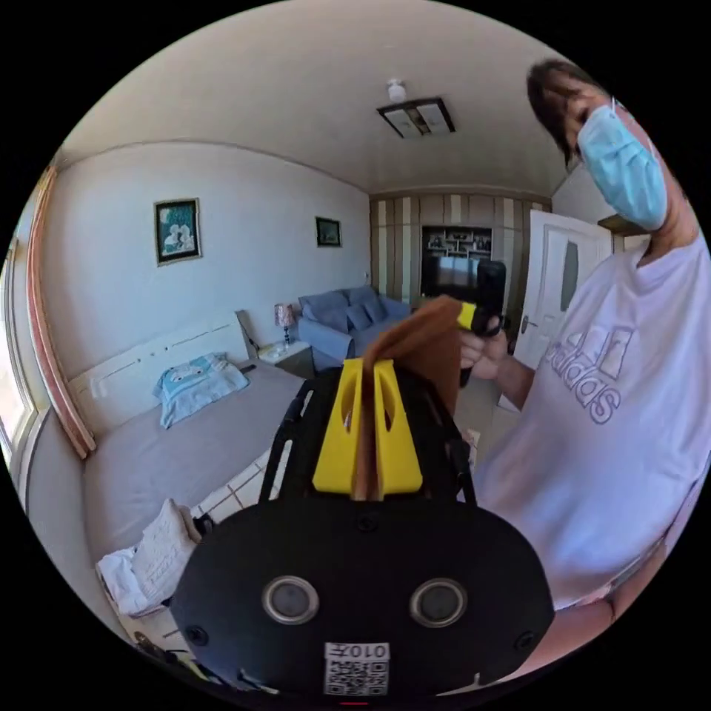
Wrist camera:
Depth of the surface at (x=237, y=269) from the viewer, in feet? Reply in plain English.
Roughly 6.8 feet.
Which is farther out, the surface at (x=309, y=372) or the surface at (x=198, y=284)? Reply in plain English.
the surface at (x=309, y=372)
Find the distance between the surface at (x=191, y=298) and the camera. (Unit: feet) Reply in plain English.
5.6 feet.
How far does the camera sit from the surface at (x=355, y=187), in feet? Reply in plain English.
Close to 11.2 feet.
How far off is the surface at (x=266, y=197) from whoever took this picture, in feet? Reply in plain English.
Depth: 6.8 feet.
